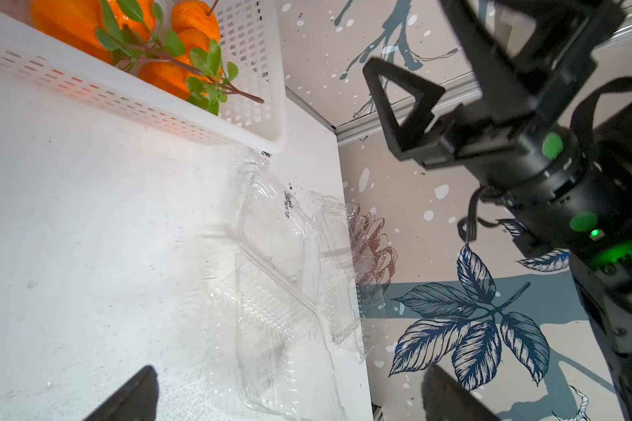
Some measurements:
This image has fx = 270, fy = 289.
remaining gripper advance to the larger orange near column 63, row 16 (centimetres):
16
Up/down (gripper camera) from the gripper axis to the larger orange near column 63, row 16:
up
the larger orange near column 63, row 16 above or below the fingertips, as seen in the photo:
above
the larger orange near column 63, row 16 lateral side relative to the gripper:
left
